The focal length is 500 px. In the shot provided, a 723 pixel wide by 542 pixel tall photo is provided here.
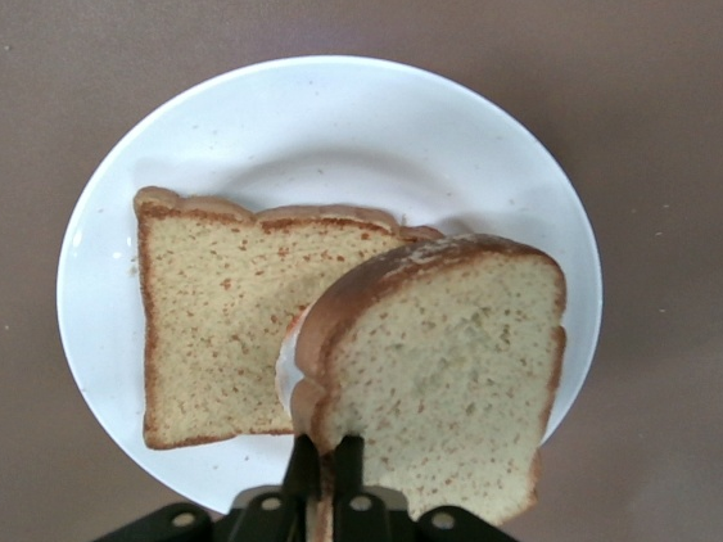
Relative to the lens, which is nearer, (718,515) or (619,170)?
(619,170)

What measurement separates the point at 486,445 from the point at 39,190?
21.2cm

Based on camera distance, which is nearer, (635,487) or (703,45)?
(703,45)

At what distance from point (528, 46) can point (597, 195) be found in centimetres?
7.2

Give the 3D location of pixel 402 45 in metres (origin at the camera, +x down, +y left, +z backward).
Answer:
(-0.088, -0.016, -0.197)

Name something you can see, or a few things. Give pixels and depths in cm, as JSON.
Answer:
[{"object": "plate", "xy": [335, 117], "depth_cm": 18.1}, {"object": "flat slice", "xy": [226, 323], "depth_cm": 20.0}]

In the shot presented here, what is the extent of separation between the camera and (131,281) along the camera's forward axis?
0.20 meters

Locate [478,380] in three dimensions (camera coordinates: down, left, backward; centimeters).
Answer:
(3.9, -4.1, -17.3)

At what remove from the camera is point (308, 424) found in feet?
0.51

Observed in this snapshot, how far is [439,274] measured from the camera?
15.0cm

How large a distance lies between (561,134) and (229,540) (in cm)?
19.4

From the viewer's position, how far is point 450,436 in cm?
17.6

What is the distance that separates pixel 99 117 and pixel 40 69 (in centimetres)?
2.6

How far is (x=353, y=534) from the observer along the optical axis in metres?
0.10

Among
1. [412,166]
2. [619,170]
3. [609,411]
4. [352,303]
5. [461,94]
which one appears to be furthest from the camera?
[609,411]

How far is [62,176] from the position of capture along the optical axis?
0.21m

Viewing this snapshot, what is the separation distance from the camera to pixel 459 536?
0.10 meters

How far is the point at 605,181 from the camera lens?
0.22 meters
